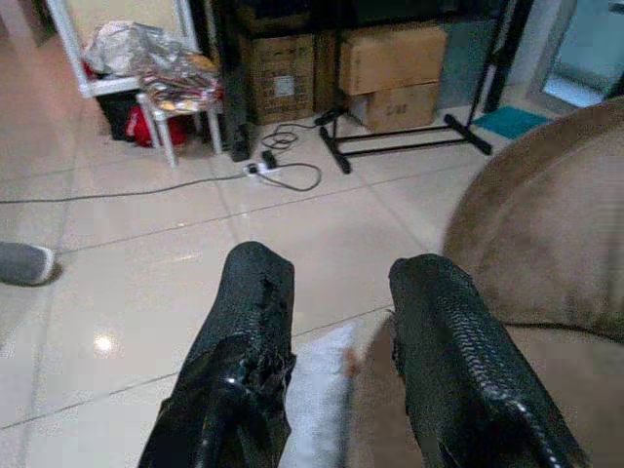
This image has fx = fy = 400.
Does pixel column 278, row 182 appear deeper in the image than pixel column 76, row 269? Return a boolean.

True

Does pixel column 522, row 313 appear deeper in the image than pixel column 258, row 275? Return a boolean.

True

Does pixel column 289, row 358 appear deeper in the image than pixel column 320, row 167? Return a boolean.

False

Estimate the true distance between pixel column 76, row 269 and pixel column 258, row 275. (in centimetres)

130.7 cm.

